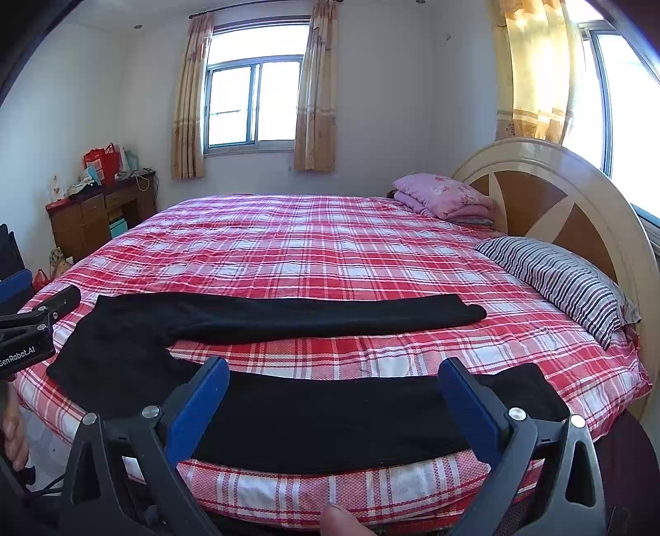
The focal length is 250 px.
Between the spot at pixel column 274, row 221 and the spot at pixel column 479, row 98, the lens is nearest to the spot at pixel column 274, row 221.
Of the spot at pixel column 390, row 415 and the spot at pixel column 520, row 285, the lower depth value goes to the spot at pixel column 390, row 415.
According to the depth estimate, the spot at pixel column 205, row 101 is 1.792m from the camera.
